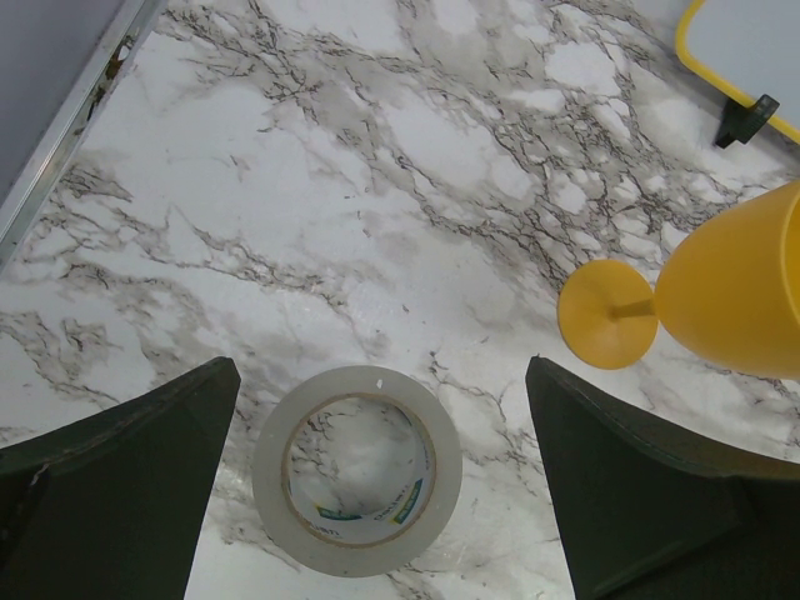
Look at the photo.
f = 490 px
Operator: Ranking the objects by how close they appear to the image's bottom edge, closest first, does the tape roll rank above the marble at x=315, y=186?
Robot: yes
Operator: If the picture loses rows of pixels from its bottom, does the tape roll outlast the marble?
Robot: no
